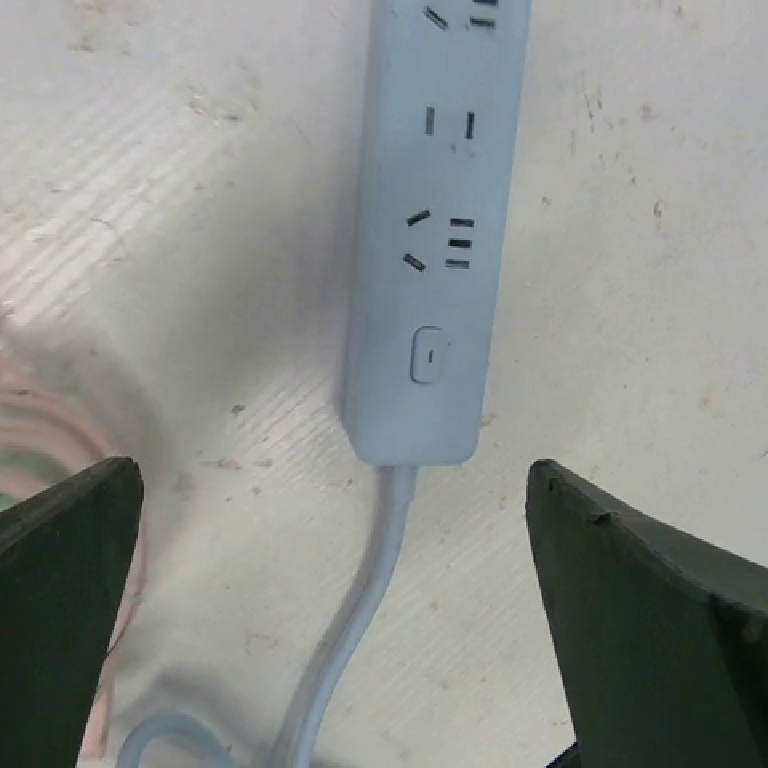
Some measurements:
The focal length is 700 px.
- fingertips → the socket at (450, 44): 13.3 centimetres
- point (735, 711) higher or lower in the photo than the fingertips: lower
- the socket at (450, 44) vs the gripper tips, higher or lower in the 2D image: higher
